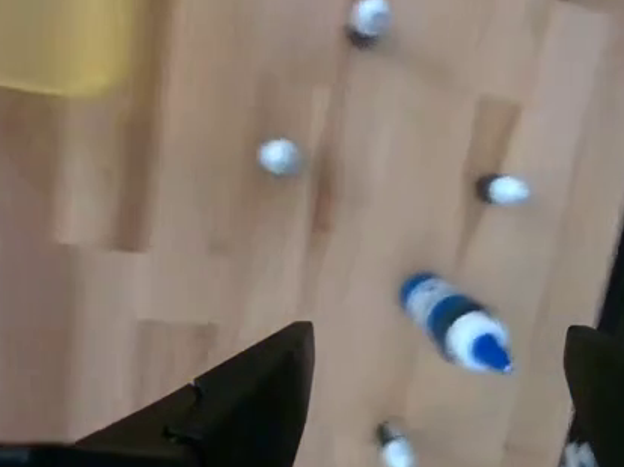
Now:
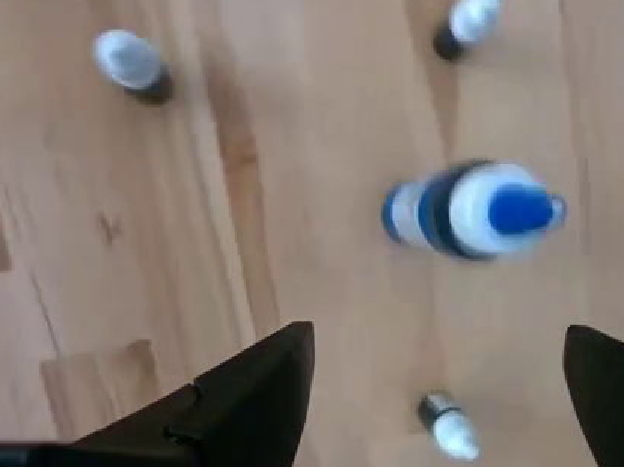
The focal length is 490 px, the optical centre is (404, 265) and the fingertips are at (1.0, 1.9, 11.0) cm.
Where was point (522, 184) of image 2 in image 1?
[497, 337]
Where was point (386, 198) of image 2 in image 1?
[407, 280]
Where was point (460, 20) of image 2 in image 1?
[498, 192]
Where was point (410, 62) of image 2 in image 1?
[455, 197]
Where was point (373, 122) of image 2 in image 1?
[416, 227]
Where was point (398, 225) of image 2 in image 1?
[412, 308]
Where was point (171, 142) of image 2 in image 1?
[279, 201]
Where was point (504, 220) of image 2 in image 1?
[481, 356]
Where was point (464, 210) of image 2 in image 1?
[460, 337]
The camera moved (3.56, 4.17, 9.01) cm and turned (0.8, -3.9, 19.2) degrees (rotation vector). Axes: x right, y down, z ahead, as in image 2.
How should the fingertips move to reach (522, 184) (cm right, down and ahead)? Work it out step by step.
Match in image 1: (497, 337)
Lens distortion: small
With the camera's turn undone = (497, 337) rotated by (-0.8, 3.9, -19.2) degrees = (552, 304)
Disparity in y = 304 - 184 = 120 px
Pixels from centre = 304 - 265 = 39 px
Depth = (focal length * move down - pixels from centre * move ahead) / disparity = (490 * 4.17 - 39 * 9.01) / 120 = (2043.3 - 351.39) / 120 = 1691.91 / 120 = 14.1 cm
Right of the camera = (x - centre x) * depth / focal length = (522 - 404) * 14.1 / 490 = 3.4 cm
Down from the camera = (y - centre y) * depth / focal length = (184 - 265) * 14.1 / 490 = -2.3 cm
Offset = (right, down, depth) - fingertips = (3.4, -2.3, 14.1) - (1.0, 1.9, 11.0) = (2.4, -4.2, 3.1) cm
If I closed now, would that point be between the fingertips? no
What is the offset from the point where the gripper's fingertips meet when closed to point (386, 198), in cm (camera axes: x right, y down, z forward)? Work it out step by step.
Match in image 1: (407, 280)
Lens distortion: small
With the camera's turn undone = (407, 280) rotated by (-0.8, 3.9, -19.2) degrees = (446, 279)
Disparity in y = 279 - 198 = 81 px
Pixels from centre = 279 - 265 = 14 px
Depth = (focal length * move down - pixels from centre * move ahead) / disparity = (490 * 4.17 - 14 * 9.01) / 81 = (2043.3 - 126.14) / 81 = 1917.16 / 81 = 23.7 cm
Right of the camera = (x - centre x) * depth / focal length = (386 - 404) * 23.7 / 490 = -0.9 cm
Down from the camera = (y - centre y) * depth / focal length = (198 - 265) * 23.7 / 490 = -3.2 cm
Offset = (right, down, depth) - fingertips = (-0.9, -3.2, 23.7) - (1.0, 1.9, 11.0) = (-1.9, -5.1, 12.7) cm
If I closed now, would that point be between the fingertips? no
